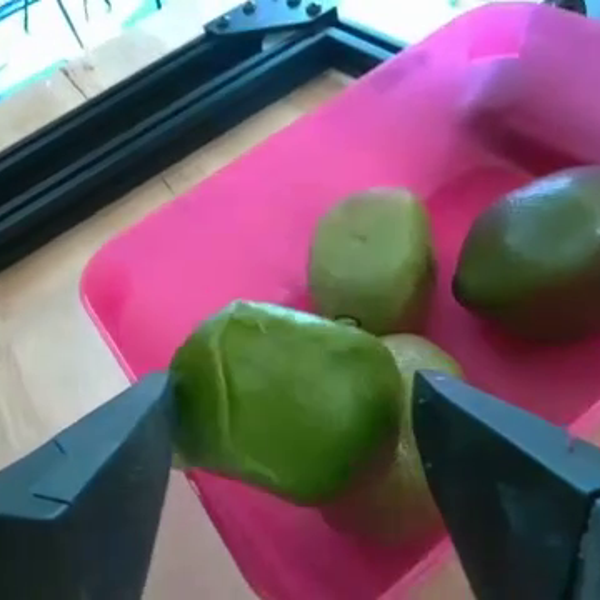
fingertip-nearest of the light green roundish fruit at x=284, y=375, the pink bin at x=535, y=90: the light green roundish fruit
